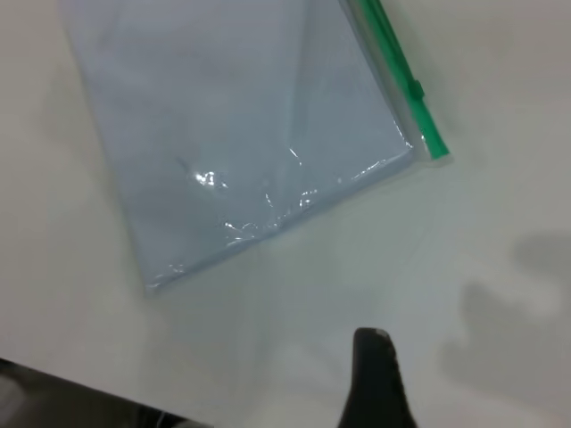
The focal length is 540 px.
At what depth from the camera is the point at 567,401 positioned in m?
0.31

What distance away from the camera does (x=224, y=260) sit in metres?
0.39

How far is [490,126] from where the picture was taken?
335 mm

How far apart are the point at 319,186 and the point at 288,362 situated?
12.1 centimetres

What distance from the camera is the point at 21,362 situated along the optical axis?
0.45 metres

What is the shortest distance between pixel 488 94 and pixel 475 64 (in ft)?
0.07

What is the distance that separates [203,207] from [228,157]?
0.04 meters

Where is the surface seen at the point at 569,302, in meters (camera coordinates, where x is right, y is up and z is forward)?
(0.164, -0.048, 0.311)

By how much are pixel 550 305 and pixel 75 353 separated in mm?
342

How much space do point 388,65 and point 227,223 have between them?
0.15 meters

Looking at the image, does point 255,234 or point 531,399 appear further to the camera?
point 255,234

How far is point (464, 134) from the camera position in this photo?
0.34 metres

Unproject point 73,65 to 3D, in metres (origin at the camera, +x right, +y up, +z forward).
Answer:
(-0.171, 0.127, 0.453)

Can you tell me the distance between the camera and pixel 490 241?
1.078 ft

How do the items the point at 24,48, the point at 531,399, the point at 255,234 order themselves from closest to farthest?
the point at 531,399
the point at 255,234
the point at 24,48

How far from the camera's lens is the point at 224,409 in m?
0.38

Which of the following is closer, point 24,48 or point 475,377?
point 475,377

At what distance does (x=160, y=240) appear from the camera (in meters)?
0.41

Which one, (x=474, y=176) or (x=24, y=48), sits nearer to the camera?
(x=474, y=176)

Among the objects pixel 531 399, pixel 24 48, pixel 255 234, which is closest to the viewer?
pixel 531 399

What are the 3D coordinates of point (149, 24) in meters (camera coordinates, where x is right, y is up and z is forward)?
(-0.103, 0.153, 0.429)

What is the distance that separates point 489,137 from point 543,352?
0.427ft

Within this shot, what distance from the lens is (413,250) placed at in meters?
0.34
